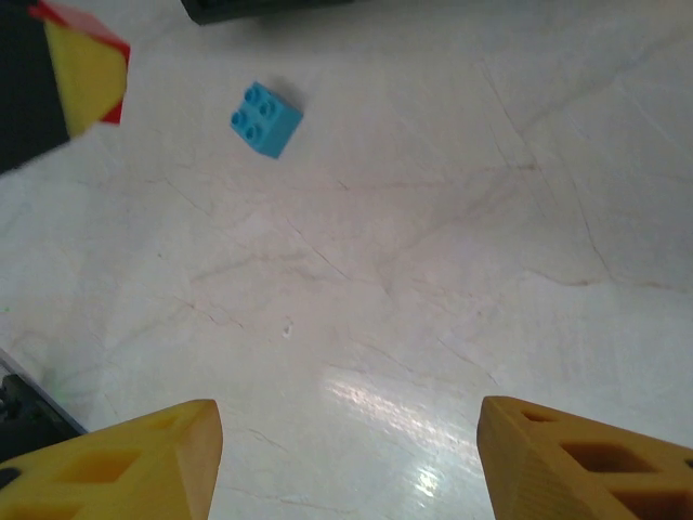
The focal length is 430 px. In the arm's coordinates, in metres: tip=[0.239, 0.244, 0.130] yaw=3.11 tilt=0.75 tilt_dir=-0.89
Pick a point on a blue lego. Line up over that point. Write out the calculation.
Blue lego: pixel (265, 119)
Spot straight below the gripper: (484, 355)
Gap right in the picture ≈ -0.113 m
Gap up in the picture ≈ 0.130 m
Picture right, in the arm's axes = (cos(yaw), sin(yaw)) = (cos(3.11), sin(3.11)) = (-1.000, 0.032)
Picture up, in the arm's axes = (-sin(yaw), cos(yaw)) = (-0.032, -1.000)
Move = gap right × picture right + gap up × picture up = -0.113 × (-1.000, 0.032) + 0.130 × (-0.032, -1.000) = (0.109, -0.134) m
Target = tip + move = (0.239, 0.244) + (0.109, -0.134) = (0.348, 0.110) m
Distance to move = √(0.109² + (-0.134)²) = 0.173 m
Lined up before moving (within 0.02 m)? 0.173 ≥ 0.02, so no
